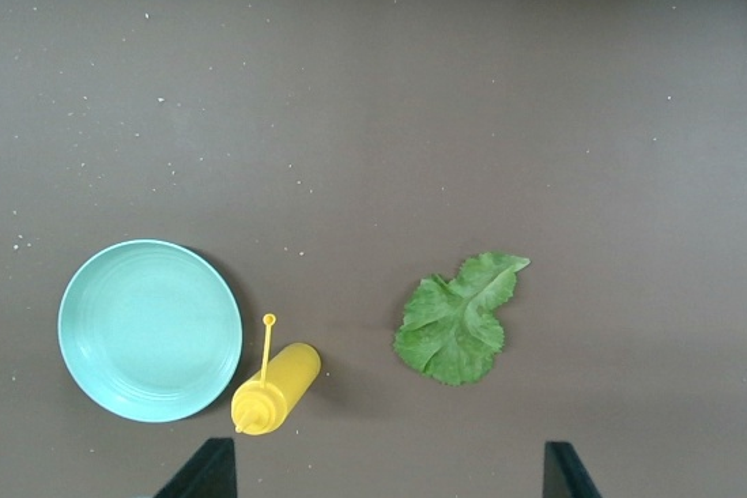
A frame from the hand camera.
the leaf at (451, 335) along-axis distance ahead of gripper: 0.405 m.
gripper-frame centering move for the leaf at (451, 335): Right 0.038 m and down 0.067 m.
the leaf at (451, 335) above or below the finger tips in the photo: Above.
